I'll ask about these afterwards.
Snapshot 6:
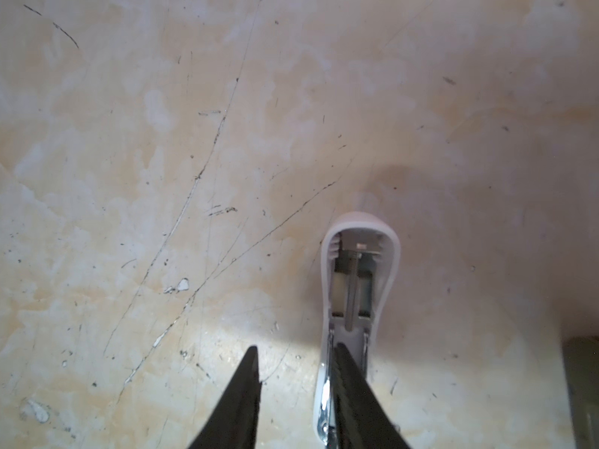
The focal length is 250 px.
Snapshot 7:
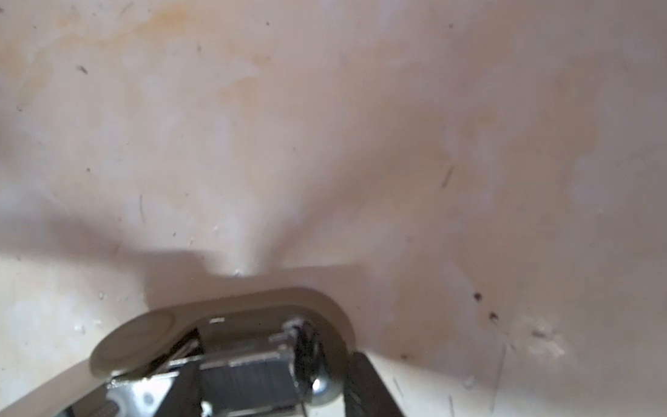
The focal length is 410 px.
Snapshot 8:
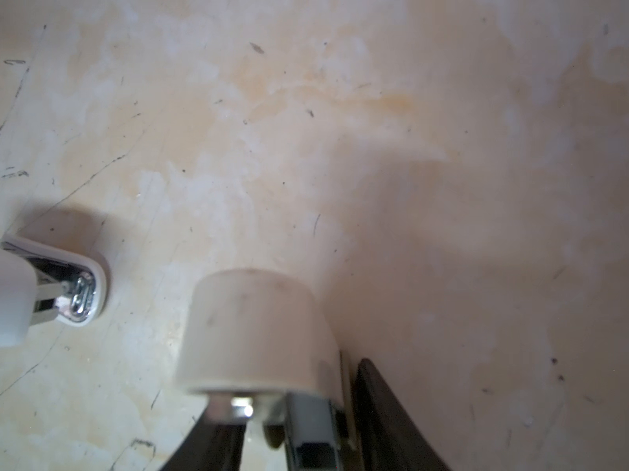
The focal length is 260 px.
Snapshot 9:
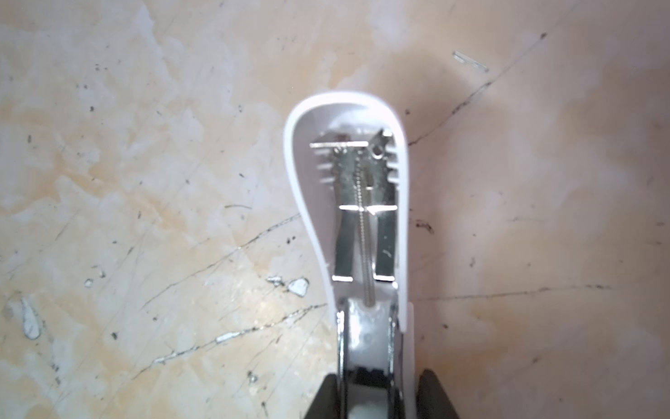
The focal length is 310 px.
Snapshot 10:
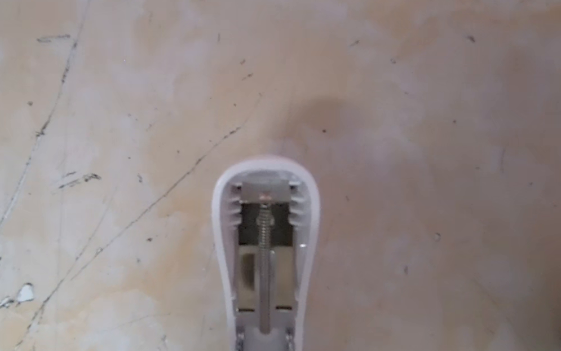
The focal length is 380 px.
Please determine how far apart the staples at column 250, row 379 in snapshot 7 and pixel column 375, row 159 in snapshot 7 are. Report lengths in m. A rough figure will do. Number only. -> 0.05
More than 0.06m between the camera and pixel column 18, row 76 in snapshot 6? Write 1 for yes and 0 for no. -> 1
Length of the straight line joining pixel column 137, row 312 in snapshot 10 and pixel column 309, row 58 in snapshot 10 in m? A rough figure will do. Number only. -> 0.11
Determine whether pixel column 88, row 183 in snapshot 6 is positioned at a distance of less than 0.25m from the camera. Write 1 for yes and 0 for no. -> 1
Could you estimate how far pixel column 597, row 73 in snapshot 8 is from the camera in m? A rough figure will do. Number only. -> 0.09
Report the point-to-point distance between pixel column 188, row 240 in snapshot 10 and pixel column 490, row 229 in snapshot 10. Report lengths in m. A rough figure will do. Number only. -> 0.10
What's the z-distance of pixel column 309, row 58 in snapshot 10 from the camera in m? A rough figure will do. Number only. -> 0.14
